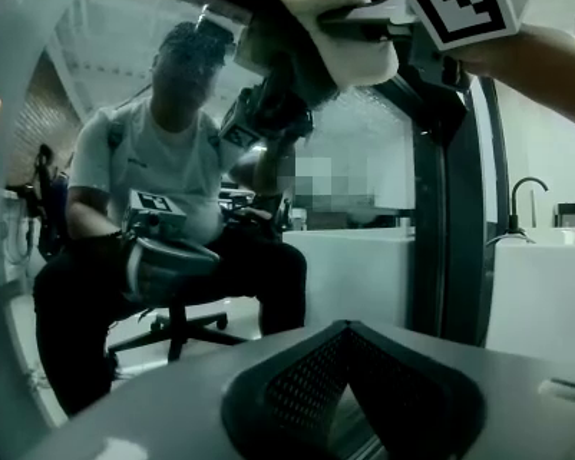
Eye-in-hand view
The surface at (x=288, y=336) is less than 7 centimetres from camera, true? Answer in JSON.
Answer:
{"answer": false}
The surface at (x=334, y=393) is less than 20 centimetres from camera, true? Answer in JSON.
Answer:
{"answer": true}
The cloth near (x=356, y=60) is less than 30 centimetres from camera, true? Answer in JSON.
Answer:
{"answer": true}
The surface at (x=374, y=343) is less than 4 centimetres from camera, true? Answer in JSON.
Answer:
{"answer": false}
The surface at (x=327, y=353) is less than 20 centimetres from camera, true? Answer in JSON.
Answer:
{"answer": true}
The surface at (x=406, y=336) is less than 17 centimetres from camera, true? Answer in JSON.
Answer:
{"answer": true}
